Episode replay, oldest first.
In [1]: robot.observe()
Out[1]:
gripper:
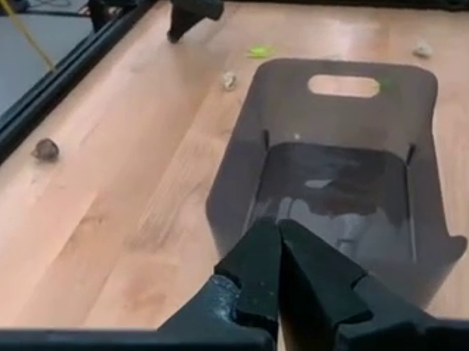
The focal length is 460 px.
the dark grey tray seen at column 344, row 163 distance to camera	39.7 cm
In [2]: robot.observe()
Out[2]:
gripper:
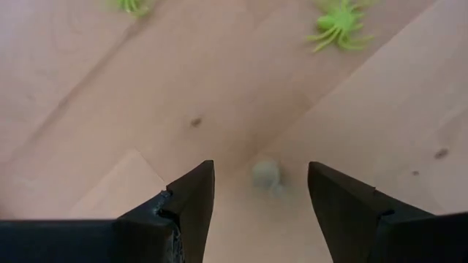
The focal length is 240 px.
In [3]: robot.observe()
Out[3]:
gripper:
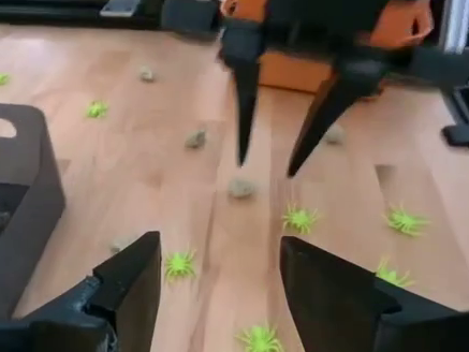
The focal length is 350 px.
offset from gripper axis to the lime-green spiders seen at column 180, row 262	1.3 cm left; 8.1 cm down
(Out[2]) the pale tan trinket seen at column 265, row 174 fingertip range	1.3 cm
